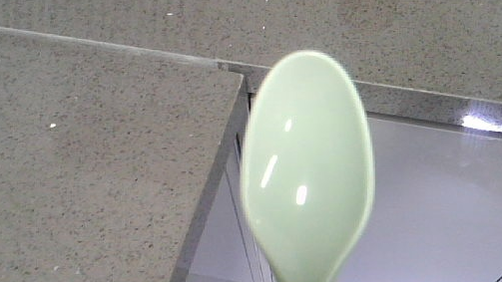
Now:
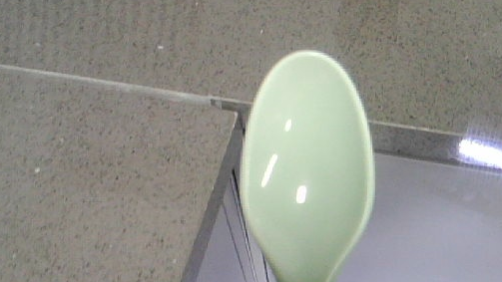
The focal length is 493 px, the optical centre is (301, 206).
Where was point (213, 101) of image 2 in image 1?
[219, 63]
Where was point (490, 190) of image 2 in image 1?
[485, 155]
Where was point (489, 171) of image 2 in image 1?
[484, 135]
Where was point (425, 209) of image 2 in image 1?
[423, 177]
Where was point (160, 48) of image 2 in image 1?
[169, 15]
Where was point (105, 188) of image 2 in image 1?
[117, 142]
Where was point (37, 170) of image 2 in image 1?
[52, 126]
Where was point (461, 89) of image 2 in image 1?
[458, 54]
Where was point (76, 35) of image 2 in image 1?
[89, 2]
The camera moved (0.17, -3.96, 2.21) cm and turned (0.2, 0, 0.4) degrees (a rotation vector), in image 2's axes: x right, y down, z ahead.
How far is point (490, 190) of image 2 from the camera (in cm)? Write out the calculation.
Match in image 1: (485, 155)
Lens distortion: small
Corrected for the turn = (485, 155) rotated by (-0.2, 0, -0.4) degrees = (485, 155)
Disparity in y = 155 - 190 = -35 px
Pixels from centre = 155 - 206 = -51 px
Depth = (focal length * move down - pixels from centre * move ahead) / disparity = (493 * (-3.96) - (-51) * 2.21) / (-35) = (-1952.28 - (-112.71)) / (-35) = -1839.57 / (-35) = 52.6 cm
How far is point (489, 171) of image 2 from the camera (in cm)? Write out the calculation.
Match in image 1: (484, 135)
Lens distortion: small
Corrected for the turn = (484, 135) rotated by (-0.2, 0, -0.4) degrees = (483, 135)
Disparity in y = 135 - 171 = -36 px
Pixels from centre = 135 - 206 = -71 px
Depth = (focal length * move down - pixels from centre * move ahead) / disparity = (493 * (-3.96) - (-71) * 2.21) / (-36) = (-1952.28 - (-156.91)) / (-36) = -1795.37 / (-36) = 49.9 cm
